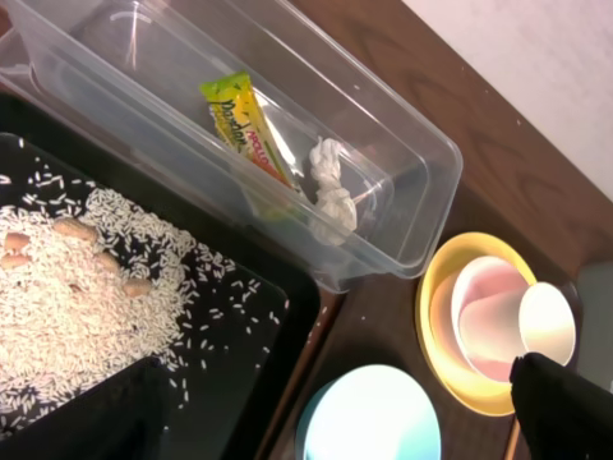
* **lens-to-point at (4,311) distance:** 272 mm
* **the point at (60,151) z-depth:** 304 mm
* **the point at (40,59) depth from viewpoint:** 271 mm
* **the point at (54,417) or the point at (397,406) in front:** the point at (54,417)
